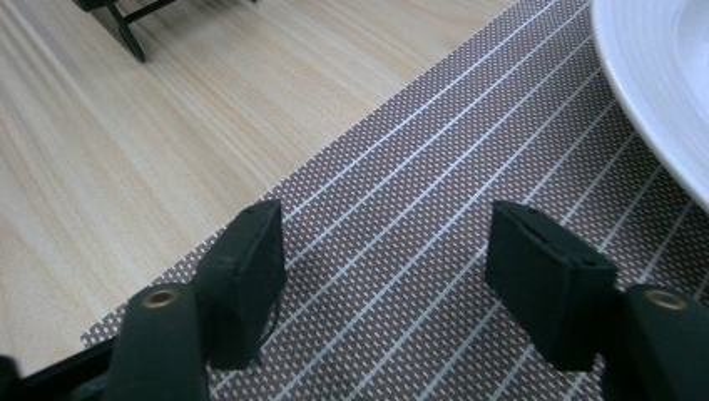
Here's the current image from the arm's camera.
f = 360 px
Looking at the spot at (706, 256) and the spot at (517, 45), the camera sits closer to the spot at (706, 256).
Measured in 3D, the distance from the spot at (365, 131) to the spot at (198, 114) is 6.7 centimetres.
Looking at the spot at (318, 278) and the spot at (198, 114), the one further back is the spot at (198, 114).
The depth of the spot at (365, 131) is 13.6 centimetres.
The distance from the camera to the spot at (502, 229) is 8.3 centimetres.
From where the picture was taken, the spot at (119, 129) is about 14.0 centimetres away.
